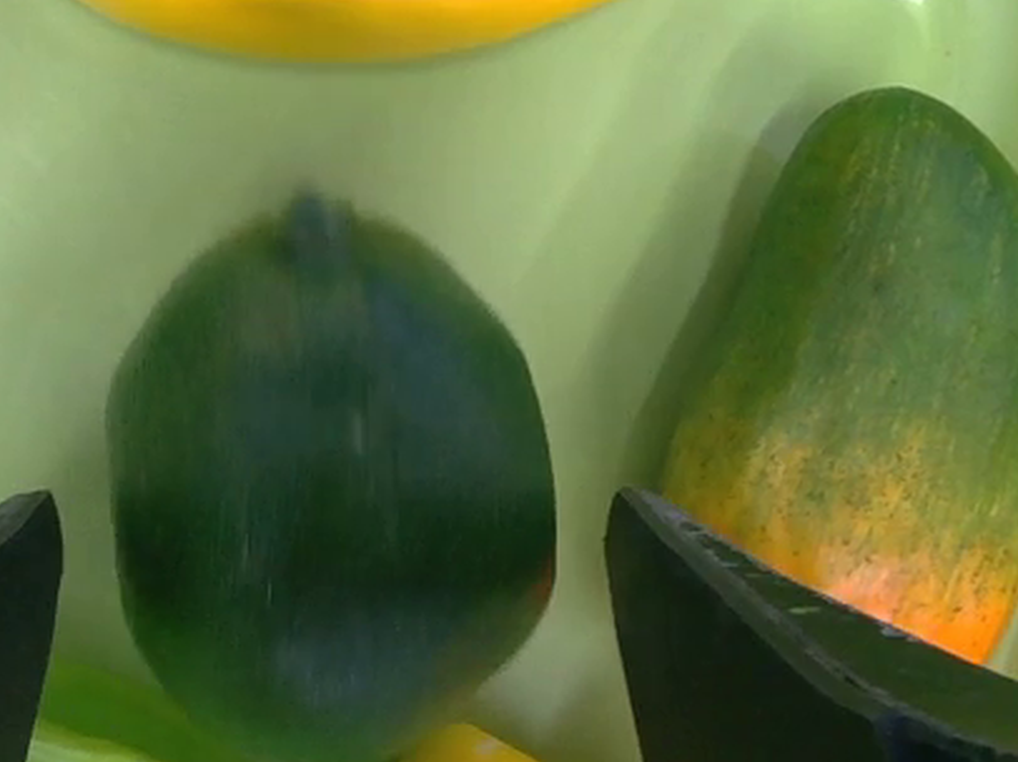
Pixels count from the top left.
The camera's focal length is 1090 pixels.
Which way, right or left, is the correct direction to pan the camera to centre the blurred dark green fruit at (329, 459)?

Left.

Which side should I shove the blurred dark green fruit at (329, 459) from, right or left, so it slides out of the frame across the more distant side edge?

Left.

